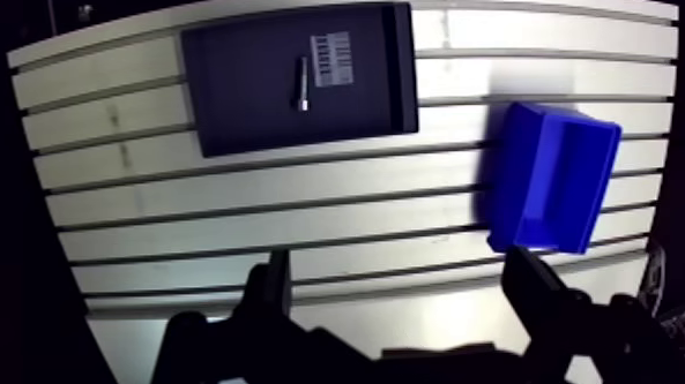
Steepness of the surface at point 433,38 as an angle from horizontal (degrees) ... 0
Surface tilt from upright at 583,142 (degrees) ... 7
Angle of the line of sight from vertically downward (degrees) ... 24
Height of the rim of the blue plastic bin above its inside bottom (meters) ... 0.07
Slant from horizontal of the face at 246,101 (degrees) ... 0
